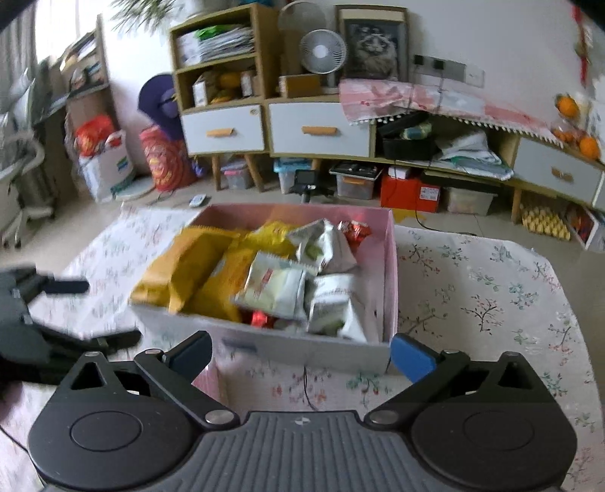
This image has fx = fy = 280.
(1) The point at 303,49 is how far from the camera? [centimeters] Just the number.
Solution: 81.2
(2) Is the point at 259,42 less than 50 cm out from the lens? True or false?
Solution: false
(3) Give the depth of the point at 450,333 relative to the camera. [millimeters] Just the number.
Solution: 245
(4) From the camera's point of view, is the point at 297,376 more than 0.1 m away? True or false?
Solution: true
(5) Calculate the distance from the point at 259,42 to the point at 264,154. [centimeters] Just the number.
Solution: 48.5
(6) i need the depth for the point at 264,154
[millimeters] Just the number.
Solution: 1110
